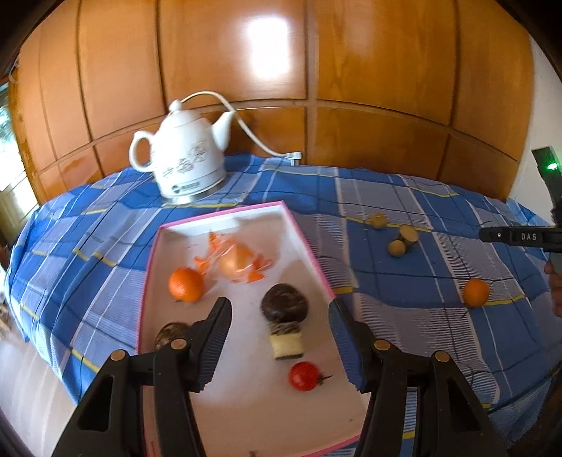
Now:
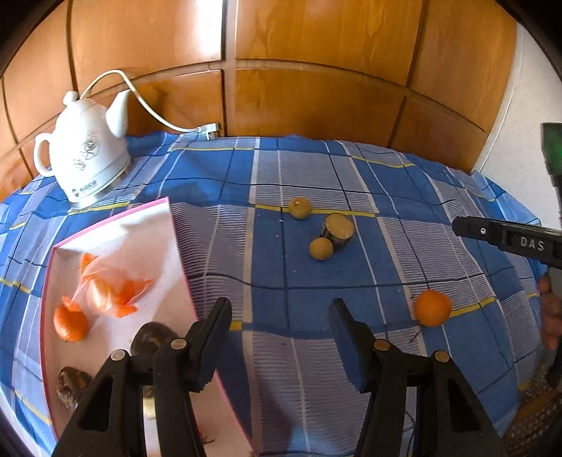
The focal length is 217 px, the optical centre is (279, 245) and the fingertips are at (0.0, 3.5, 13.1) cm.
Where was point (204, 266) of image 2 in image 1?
[317, 252]
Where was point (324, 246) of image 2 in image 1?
[399, 246]
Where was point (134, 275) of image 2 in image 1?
[261, 252]
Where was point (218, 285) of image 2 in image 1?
[331, 265]
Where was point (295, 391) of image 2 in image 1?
[393, 336]
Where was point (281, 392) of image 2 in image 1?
[384, 336]
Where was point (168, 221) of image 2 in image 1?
[283, 219]
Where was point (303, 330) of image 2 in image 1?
[389, 300]
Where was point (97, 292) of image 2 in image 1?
[235, 257]
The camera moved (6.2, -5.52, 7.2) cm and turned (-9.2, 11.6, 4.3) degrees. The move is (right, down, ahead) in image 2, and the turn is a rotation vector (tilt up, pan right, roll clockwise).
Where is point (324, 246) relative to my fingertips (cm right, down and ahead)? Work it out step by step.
In image 1: (399, 246)
Lens distortion: noticeable, but triangulation still works here
With the camera's turn undone = (399, 246) rotated by (9.2, -11.6, -4.3) degrees = (347, 205)
Parallax in y = 205 - 246 = -41 px
Pixels from centre = 205 - 245 = -40 px
Depth = (focal length * move down - pixels from centre * move ahead) / parallax = (217 * (-5.52) - (-40) * 7.2) / (-41) = (-1197.84 - (-288)) / (-41) = -909.84 / (-41) = 22.2 cm
Right of the camera = (x - centre x) * depth / focal length = (324 - 279) * 22.2 / 217 = 4.6 cm
Down from the camera = (y - centre y) * depth / focal length = (246 - 245) * 22.2 / 217 = 0.1 cm
From the fingertips = (right, down, depth) - fingertips = (4.6, 0.1, 22.2) - (0.0, 3.5, 13.1) = (4.6, -3.4, 9.1) cm
Between the fingers? no
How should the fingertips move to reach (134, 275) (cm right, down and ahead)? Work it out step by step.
In image 1: (261, 252)
Lens distortion: too large to triangulate
Depth by eye ~ 16.8 cm
Right of the camera ~ -13.5 cm
Down from the camera ~ 2.8 cm
From the fingertips = (right, down, depth) - fingertips = (-13.5, 2.8, 16.8) - (0.0, 3.5, 13.1) = (-13.5, -0.7, 3.7) cm
Between the fingers? no
